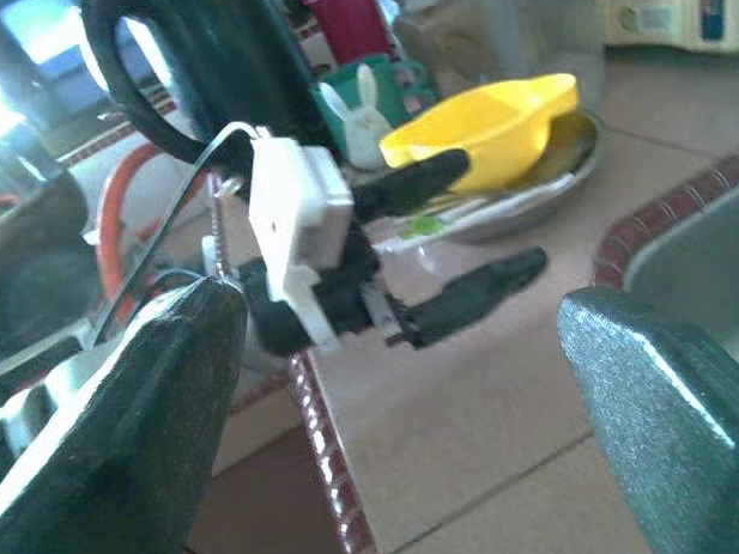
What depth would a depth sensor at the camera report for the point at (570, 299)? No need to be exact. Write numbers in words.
Four inches.

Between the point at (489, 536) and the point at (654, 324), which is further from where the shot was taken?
The point at (489, 536).

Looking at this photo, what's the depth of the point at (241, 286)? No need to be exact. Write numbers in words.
Nine inches.

